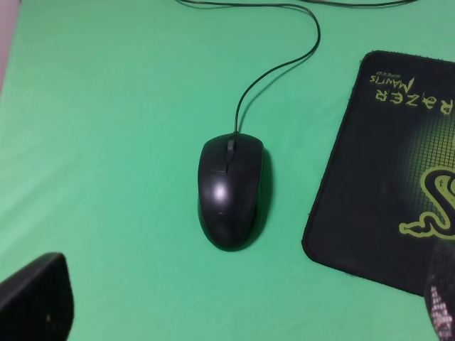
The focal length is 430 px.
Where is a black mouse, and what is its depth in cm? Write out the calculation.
Position in the image: (229, 173)
Opposite edges: (224, 249), (233, 134)
Span in the image = √((233 − 224)² + (249 − 134)²) = 115 px
Actual span ≈ 10.6 cm
Distance from the camera = focal length × actual span ÷ span in the image = 430 × 10.6 ÷ 115 = 39.6 cm
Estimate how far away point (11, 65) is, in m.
0.532
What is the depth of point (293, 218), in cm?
38.0
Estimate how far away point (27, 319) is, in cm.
9.3
